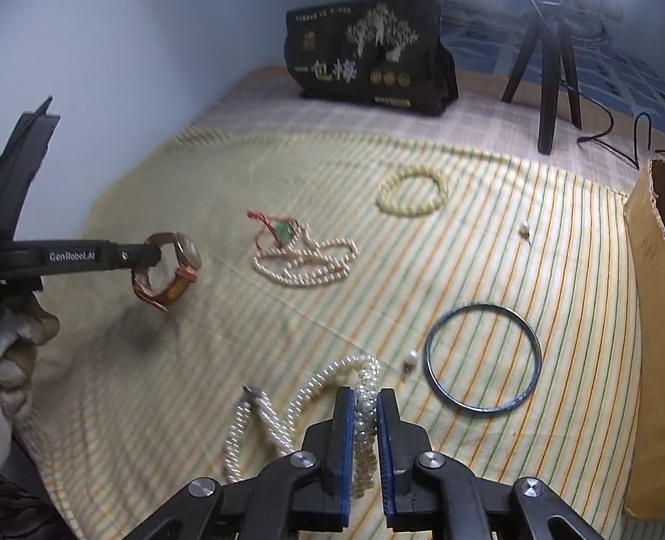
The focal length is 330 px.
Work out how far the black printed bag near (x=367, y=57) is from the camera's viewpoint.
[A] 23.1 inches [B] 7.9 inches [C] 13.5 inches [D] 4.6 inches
C
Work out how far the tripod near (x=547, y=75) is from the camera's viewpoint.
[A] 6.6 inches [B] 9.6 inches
B
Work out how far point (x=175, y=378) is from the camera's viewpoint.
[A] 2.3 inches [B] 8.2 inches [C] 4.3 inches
B
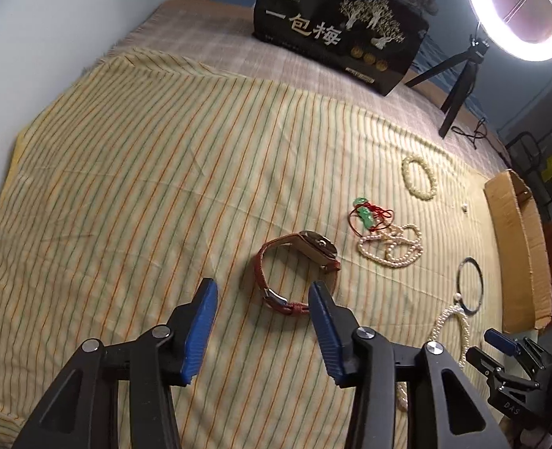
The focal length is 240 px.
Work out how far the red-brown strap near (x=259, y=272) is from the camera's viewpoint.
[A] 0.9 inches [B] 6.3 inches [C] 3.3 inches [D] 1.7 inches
B
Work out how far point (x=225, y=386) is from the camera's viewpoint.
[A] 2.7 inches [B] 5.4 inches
B
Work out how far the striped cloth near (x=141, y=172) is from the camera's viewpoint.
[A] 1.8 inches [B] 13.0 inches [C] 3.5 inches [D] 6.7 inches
D
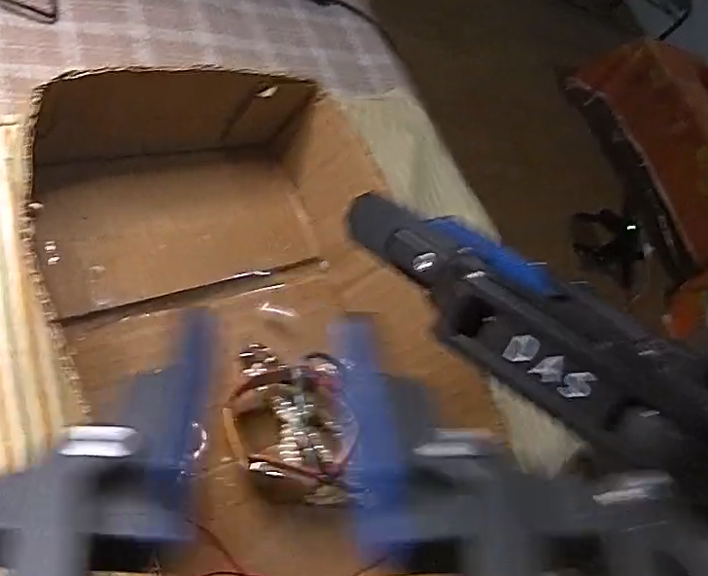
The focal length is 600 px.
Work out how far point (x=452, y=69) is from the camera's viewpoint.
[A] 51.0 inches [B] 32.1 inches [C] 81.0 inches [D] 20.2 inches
A
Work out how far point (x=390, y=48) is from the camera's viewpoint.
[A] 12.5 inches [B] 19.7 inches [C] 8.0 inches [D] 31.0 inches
B
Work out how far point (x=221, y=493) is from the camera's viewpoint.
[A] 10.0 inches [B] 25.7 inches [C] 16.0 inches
A
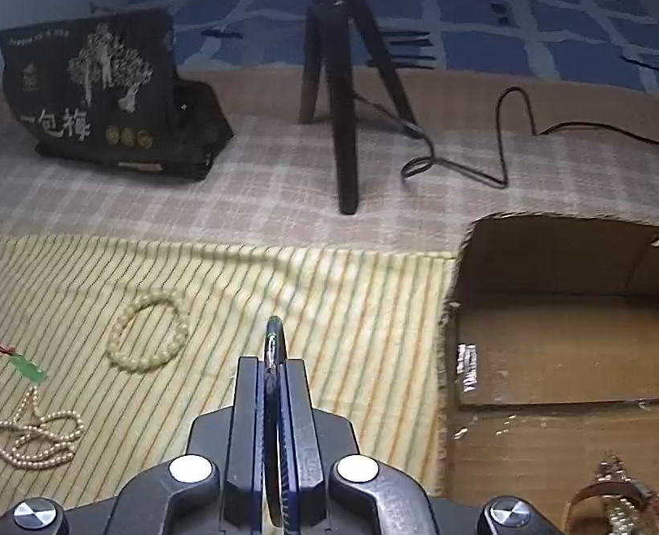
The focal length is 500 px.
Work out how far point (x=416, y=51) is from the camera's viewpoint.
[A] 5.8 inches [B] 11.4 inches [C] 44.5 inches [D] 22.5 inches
D
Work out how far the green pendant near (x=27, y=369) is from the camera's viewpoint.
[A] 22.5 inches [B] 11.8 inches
B
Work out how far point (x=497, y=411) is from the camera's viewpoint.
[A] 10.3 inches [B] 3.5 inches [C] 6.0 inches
A
